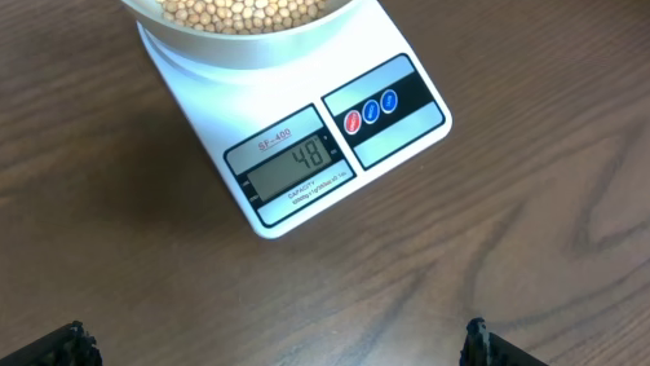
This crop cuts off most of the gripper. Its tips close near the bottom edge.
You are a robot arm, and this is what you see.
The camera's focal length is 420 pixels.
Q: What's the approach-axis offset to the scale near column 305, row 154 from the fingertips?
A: 186 millimeters
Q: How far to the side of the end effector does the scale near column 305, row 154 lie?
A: 15 millimeters to the right
